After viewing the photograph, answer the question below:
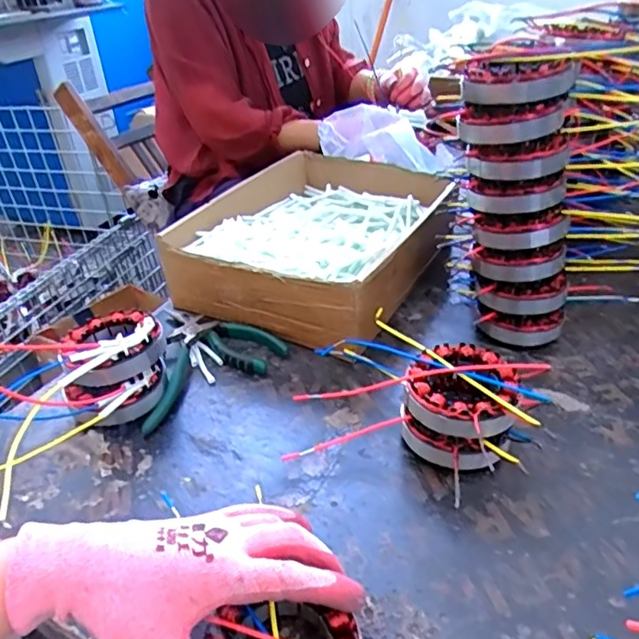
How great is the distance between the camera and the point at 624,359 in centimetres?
54.8

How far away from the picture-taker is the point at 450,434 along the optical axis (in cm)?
40.8

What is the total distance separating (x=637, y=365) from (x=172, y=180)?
2.948 feet

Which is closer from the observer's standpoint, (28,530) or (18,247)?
(28,530)

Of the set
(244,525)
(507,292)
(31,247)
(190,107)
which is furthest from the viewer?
(31,247)

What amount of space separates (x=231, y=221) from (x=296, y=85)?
0.528 m

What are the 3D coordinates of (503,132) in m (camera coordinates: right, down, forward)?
(0.155, -0.157, 0.477)

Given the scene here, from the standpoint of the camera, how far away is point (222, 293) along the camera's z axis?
586 mm

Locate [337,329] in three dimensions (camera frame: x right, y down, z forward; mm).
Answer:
(17, 9, 539)

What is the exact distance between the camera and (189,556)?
11.72 inches

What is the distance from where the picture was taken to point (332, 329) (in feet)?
1.778

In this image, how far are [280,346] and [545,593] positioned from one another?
0.315 meters

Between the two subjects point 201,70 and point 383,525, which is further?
point 201,70

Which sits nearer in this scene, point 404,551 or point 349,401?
point 404,551

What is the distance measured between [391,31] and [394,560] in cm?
186.7

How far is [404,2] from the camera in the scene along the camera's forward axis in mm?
1837

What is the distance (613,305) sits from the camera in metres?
0.612

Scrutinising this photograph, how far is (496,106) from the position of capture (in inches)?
18.00

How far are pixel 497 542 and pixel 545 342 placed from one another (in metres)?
0.240

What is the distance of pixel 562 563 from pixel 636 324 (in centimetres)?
31.7

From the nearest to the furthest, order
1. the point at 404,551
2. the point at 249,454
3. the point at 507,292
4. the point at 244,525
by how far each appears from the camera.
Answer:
the point at 244,525
the point at 404,551
the point at 249,454
the point at 507,292

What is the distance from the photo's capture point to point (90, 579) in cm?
28.1

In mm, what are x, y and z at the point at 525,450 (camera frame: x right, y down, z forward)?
(163, 103, 448)
